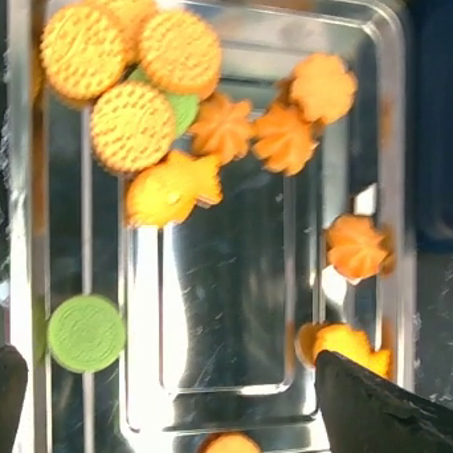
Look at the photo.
Q: How far is the steel tray @ [212, 329] beyond where the jaws currently end, along the gripper axis? Tell me briefly.
A: Approximately 11.1 cm.
Q: what's the side-to-side gap from the fingers to the steel tray @ [212, 329]
Tell me briefly.
A: I'd say 2.1 cm to the right.
Q: tcp to the cookies @ [133, 127] along the approach axis, how far
Tell me briefly.
A: About 17.8 cm.
Q: If you want to line up with the cookies @ [133, 127], is it a left or a right move? Tell me briefly.
A: Left, no doubt.
